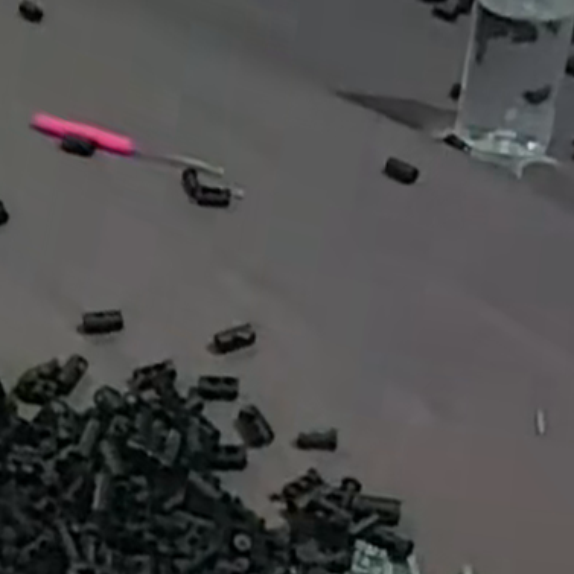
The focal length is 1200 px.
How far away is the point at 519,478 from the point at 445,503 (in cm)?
4.0

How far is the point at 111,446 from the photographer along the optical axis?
0.47 m

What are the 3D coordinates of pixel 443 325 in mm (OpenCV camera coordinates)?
(77, 19, 598)

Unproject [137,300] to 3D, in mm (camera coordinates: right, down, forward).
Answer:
(-70, 7, 565)

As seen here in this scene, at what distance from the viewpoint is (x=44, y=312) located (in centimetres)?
56.5

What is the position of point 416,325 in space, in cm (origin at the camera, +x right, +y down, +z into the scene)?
(6.4, 1.9, 59.7)

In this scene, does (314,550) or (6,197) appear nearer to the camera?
(314,550)

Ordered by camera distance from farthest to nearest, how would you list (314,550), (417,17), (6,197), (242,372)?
(417,17) → (6,197) → (242,372) → (314,550)

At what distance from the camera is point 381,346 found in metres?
0.59

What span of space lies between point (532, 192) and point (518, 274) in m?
0.10

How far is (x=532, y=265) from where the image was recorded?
629mm

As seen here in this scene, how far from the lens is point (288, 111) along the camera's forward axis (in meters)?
0.71

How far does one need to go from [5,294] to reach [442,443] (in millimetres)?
227

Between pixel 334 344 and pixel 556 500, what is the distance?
14.6 centimetres

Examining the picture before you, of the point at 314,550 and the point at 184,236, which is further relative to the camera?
the point at 184,236

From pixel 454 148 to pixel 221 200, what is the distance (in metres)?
0.16

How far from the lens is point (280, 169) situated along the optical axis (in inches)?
26.41

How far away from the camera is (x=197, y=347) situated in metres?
0.56

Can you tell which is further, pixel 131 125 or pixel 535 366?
pixel 131 125

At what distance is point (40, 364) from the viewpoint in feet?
1.79

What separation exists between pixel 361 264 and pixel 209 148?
0.425 ft

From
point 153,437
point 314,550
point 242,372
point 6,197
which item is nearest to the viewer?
point 314,550

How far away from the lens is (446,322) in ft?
1.97
